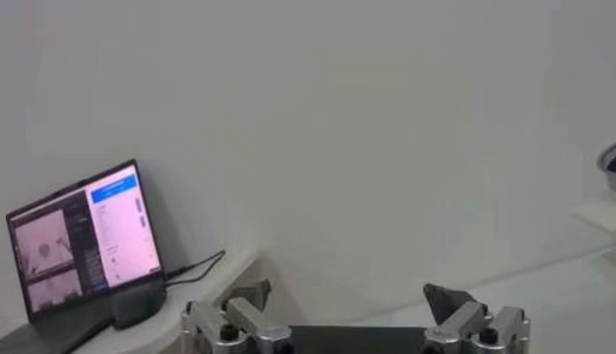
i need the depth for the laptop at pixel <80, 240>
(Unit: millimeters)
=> approximately 810 millimeters
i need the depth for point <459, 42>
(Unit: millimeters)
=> approximately 633 millimeters
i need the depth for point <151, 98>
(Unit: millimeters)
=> approximately 770 millimeters
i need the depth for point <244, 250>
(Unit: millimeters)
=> approximately 767 millimeters
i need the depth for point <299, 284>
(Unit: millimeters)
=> approximately 772 millimeters
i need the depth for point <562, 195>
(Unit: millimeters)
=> approximately 637 millimeters
